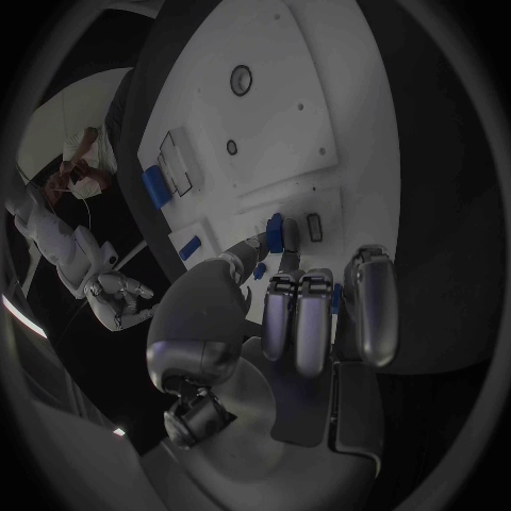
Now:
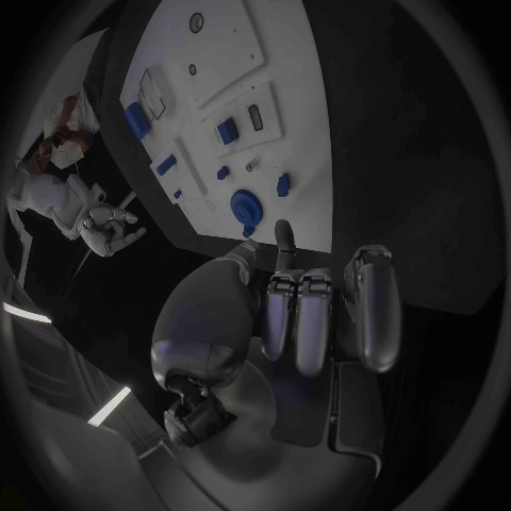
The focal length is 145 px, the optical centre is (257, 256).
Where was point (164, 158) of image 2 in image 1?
[187, 238]
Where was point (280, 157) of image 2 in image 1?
[334, 268]
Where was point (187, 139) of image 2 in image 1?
[217, 225]
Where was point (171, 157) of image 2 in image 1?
[196, 238]
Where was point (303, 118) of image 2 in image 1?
[370, 234]
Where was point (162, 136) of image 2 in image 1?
[185, 212]
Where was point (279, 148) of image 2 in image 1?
[335, 260]
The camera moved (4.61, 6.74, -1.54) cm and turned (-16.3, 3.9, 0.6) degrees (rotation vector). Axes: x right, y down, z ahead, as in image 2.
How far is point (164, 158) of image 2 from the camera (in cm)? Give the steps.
In image 1: (187, 238)
Lens distortion: too large to triangulate
Depth by eye ≈ 23.7 cm
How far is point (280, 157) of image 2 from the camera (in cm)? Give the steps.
In image 1: (334, 268)
Lens distortion: too large to triangulate
Depth by eye ≈ 16.4 cm
